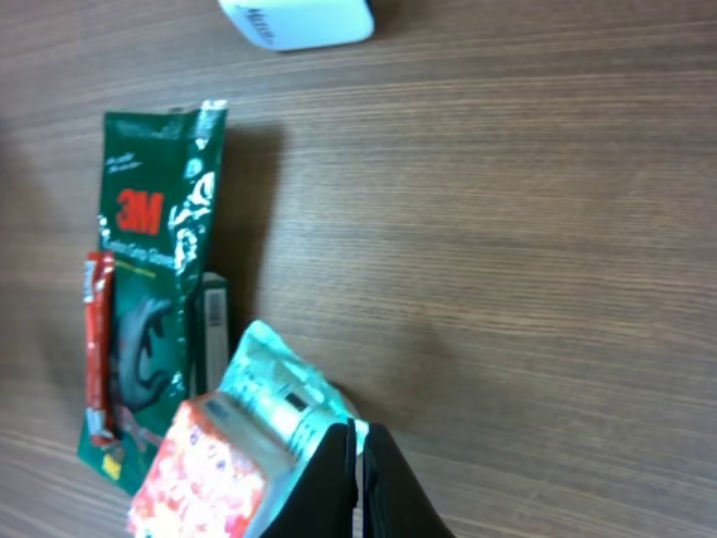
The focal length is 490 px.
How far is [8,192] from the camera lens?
43.6 cm

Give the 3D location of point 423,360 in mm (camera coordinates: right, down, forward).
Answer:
(41, 58, 305)

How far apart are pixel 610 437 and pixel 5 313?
1.631 ft

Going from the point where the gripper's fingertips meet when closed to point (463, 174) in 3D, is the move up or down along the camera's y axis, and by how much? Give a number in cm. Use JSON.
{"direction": "up", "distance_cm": 9.2}

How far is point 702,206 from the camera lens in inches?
9.94

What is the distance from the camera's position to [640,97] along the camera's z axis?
0.859ft

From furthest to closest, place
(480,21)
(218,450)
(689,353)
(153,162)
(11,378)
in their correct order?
(11,378) > (153,162) > (480,21) > (689,353) > (218,450)

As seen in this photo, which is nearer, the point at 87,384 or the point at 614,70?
the point at 614,70

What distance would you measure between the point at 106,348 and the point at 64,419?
0.099 metres

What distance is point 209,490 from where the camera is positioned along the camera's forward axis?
0.645 ft

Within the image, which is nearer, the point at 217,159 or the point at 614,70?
the point at 614,70

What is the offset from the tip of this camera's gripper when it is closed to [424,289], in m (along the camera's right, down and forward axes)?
(0.042, -0.022, 0.209)

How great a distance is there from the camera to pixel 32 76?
42.4 cm

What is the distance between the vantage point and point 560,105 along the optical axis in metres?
0.276

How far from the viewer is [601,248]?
0.884 feet

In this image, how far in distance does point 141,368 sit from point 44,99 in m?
0.261

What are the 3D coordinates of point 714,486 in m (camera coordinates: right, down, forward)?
(0.188, 0.115, 0.253)

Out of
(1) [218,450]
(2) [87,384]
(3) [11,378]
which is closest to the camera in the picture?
(1) [218,450]

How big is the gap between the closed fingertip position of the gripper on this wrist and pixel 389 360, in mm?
221

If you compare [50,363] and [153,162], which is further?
[50,363]

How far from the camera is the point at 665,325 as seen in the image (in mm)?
259

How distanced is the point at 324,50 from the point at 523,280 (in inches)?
7.86

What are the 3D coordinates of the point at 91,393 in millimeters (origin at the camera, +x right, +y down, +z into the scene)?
(-206, 97, 373)

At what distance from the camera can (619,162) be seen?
0.266 meters

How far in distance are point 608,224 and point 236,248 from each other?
0.243 m

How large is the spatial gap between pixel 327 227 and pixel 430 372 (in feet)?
0.380

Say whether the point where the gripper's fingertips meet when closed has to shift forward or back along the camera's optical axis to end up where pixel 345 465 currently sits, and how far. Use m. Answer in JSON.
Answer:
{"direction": "back", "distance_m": 0.019}
